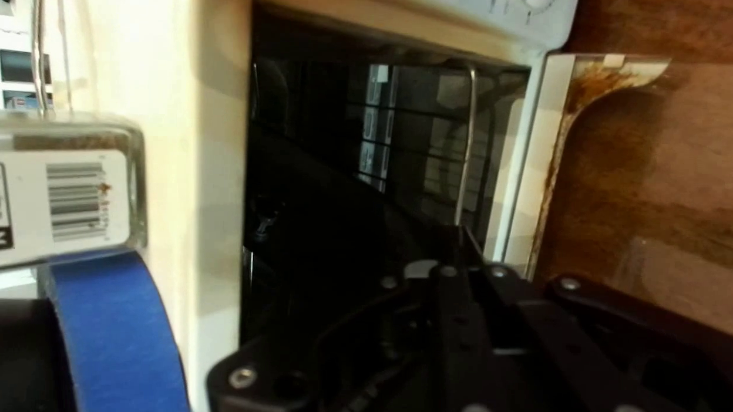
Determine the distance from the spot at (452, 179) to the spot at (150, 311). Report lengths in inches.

Roughly 7.3 in

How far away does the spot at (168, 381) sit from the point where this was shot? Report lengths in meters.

Roughly 0.128 m

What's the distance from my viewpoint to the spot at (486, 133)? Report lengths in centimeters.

Roughly 24.8 cm

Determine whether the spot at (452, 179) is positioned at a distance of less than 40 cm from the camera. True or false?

True

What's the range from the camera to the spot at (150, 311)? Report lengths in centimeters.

Roughly 13.5 cm

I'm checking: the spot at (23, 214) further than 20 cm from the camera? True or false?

False

